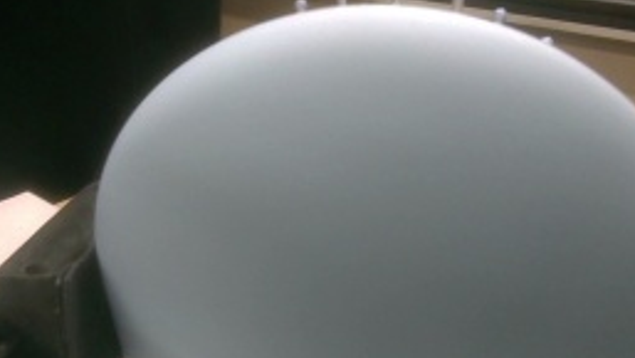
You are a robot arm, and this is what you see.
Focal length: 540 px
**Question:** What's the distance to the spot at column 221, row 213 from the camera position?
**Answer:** I'd say 6.4 cm.

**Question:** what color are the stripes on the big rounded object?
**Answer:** It has no stripes, it's a plain pale grey-blue.

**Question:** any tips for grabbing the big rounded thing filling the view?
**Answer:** Grip it by opposite edges, since the broad curved face gives the fingers little to hold.

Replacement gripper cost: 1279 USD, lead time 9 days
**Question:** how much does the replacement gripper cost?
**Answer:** The replacement gripper costs 1279 USD.

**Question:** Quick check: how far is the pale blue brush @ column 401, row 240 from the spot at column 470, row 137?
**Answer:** Looks like 1.4 cm.

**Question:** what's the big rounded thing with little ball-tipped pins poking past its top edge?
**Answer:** looks like the back of a hairbrush

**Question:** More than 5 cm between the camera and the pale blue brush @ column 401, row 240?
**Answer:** yes

